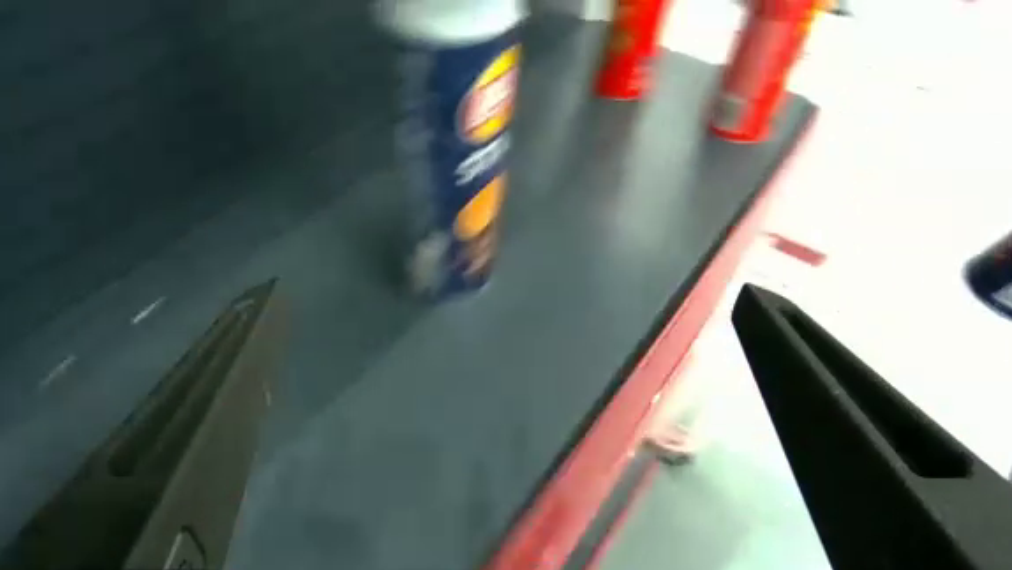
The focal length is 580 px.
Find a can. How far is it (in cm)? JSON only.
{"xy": [767, 46], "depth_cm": 48.9}
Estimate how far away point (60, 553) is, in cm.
6.7
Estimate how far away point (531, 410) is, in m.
0.375
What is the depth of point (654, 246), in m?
0.472
